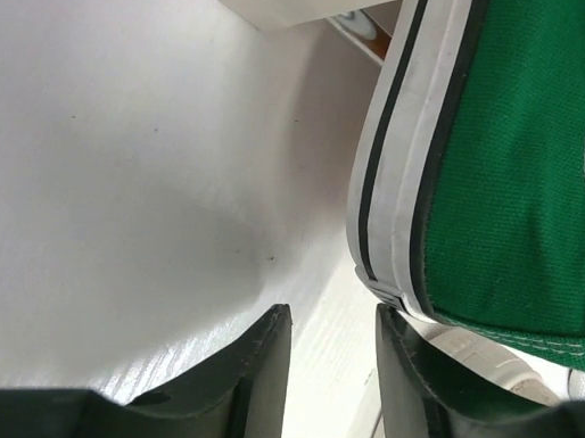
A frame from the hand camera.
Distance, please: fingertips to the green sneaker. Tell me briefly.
I'd put it at 7.5 centimetres.
